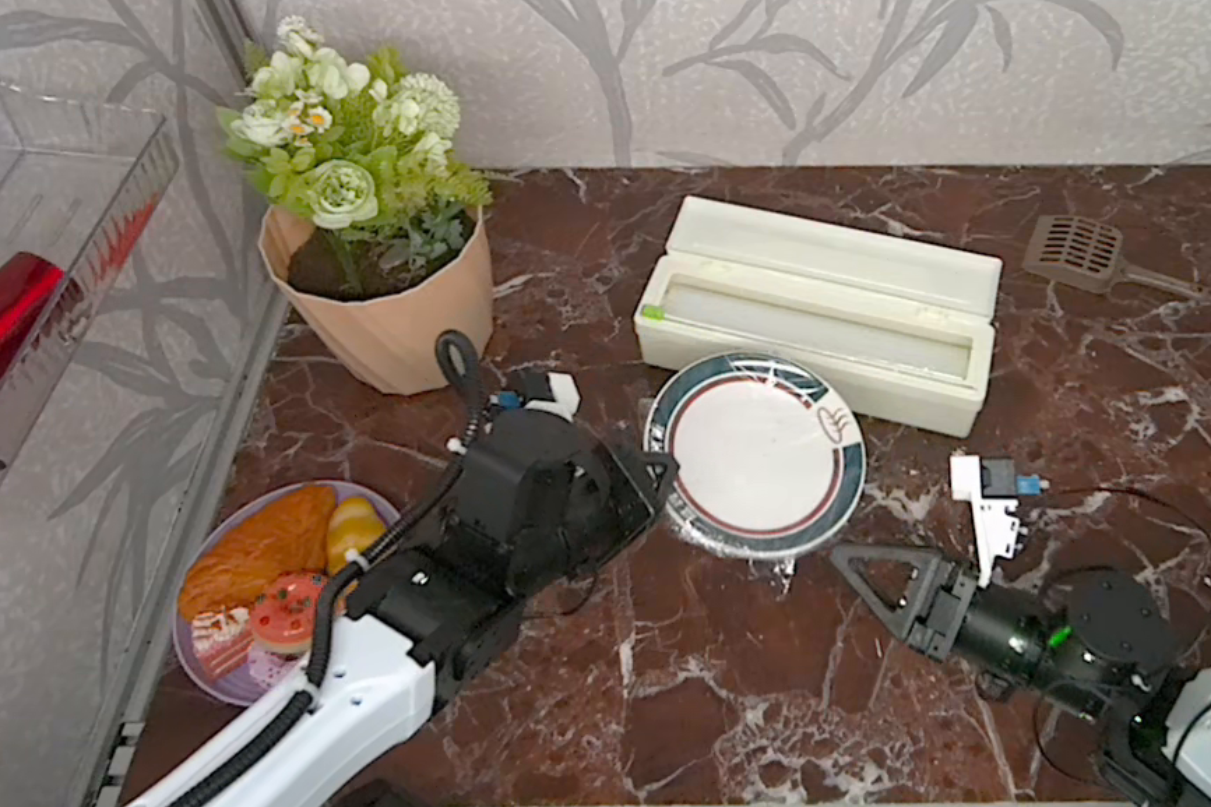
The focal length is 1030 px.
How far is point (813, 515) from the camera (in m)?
0.811
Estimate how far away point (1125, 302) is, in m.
1.119
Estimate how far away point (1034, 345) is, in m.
1.082
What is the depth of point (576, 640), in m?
0.885
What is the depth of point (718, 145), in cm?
124.6
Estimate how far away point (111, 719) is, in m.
0.887
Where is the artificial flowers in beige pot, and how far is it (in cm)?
(373, 231), 92.8 cm
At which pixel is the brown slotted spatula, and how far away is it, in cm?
(1080, 250), 112.7 cm
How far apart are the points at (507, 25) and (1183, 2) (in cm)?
72.9
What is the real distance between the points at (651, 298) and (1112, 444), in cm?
47.3
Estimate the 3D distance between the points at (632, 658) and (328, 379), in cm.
42.8
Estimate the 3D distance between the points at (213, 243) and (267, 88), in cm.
34.4
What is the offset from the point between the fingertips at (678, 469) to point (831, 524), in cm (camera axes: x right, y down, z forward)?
12.1, 4.0, -1.2
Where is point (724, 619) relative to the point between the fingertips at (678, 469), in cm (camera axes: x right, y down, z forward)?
3.4, 14.7, 8.2
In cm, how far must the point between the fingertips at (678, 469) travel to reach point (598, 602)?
17.8
